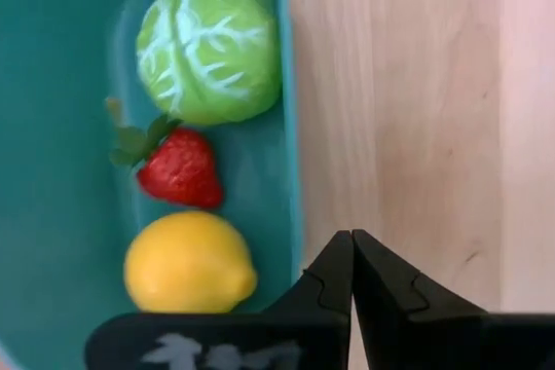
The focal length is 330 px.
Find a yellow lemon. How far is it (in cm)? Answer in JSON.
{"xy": [188, 268], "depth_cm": 11.1}
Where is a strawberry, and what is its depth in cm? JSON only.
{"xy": [177, 175], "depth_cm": 12.9}
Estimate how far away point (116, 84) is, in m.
0.15
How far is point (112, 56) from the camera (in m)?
0.14
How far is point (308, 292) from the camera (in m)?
0.06
